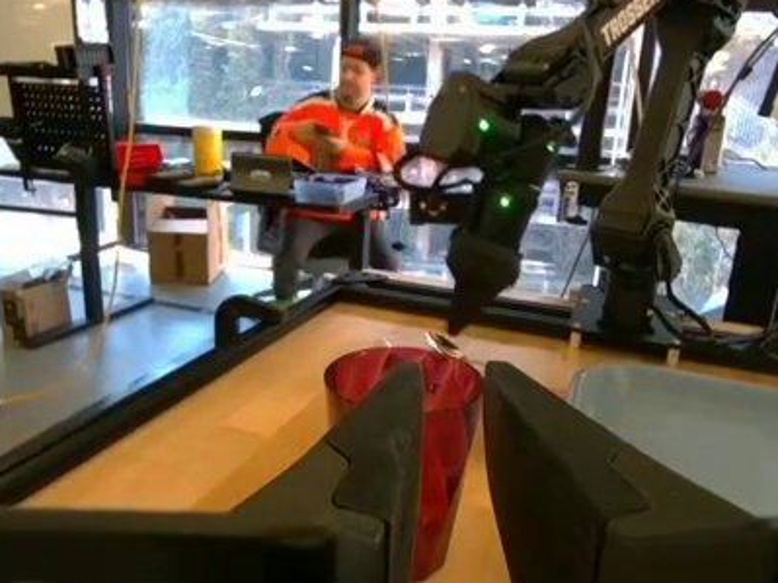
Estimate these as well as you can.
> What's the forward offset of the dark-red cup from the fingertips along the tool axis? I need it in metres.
0.243 m.
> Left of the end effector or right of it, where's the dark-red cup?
Left.
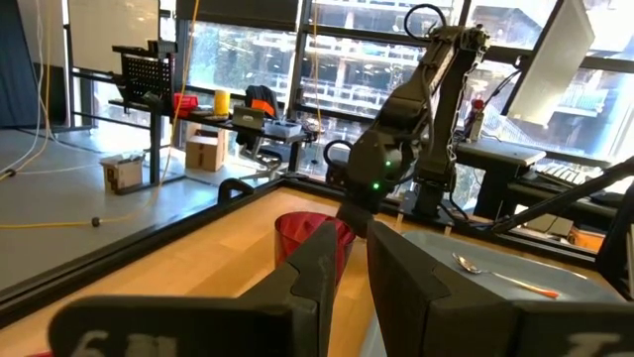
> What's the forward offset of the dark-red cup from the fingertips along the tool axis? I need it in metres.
0.255 m.
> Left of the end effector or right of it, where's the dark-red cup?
Left.
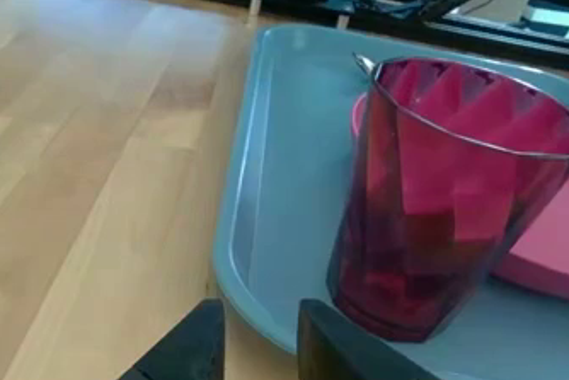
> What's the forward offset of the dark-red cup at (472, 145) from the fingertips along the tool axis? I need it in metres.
0.104 m.
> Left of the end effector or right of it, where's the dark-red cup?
Right.
